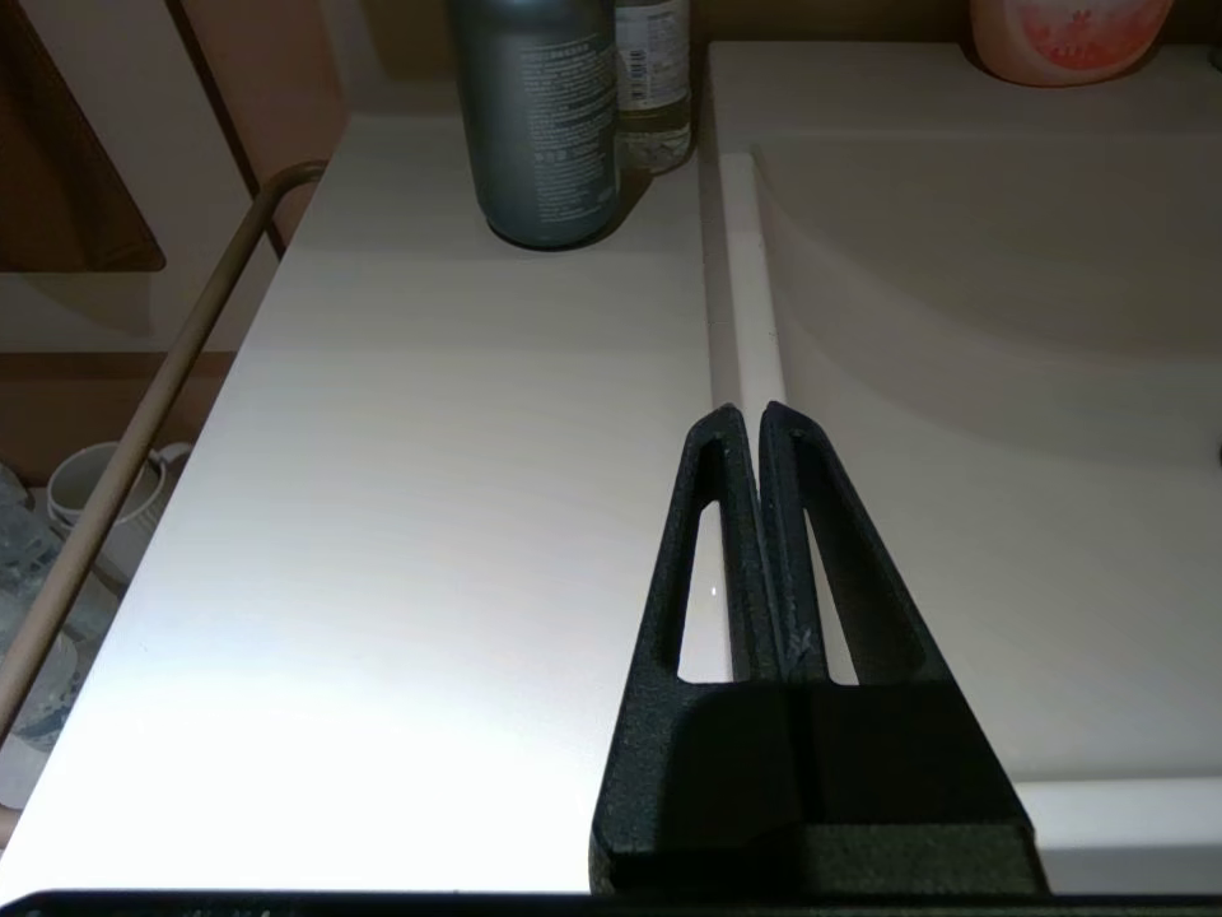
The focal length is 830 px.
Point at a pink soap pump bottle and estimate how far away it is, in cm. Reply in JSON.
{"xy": [1053, 42], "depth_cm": 42.4}
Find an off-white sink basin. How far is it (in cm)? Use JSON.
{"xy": [1013, 291], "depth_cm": 46.2}
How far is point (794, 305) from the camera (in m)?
0.414
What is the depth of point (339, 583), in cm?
31.0
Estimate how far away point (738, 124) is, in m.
0.425
